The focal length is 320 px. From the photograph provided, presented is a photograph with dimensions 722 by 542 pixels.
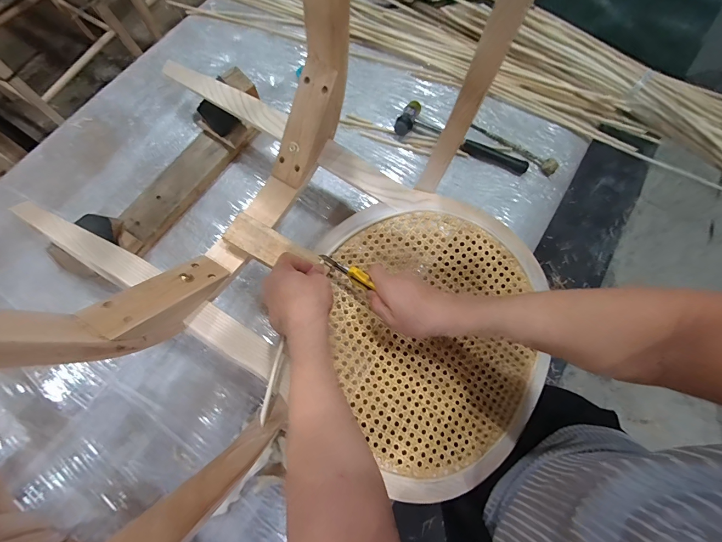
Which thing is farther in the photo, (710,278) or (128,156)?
(710,278)

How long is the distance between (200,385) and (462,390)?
44.3 centimetres

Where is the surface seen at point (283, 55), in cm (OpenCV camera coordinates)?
(-18.9, -52.5, 79.2)

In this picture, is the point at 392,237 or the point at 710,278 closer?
the point at 392,237

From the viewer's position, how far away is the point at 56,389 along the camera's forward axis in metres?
0.553

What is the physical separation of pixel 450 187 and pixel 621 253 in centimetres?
117.1

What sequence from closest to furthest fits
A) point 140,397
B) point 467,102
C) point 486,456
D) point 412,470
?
point 467,102, point 412,470, point 486,456, point 140,397

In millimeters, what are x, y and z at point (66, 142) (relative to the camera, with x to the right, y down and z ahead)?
(-642, -279, 706)

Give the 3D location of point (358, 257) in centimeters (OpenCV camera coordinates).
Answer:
(-0.4, -2.2, 52.3)

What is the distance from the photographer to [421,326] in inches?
16.32

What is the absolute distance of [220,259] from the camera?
49.7cm

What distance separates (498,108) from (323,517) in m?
0.793

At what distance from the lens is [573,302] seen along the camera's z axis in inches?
13.47

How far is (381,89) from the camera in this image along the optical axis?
0.733 metres

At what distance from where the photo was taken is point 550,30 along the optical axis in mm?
685

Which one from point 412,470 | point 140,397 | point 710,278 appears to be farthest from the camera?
point 710,278

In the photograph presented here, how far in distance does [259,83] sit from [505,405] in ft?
2.748

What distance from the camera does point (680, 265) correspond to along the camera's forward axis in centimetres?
133.9

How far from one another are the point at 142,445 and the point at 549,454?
0.648m

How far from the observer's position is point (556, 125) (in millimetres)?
708

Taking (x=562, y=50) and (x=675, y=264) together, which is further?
(x=675, y=264)

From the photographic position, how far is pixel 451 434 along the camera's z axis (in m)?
0.493

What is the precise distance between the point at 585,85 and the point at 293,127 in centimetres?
64.4
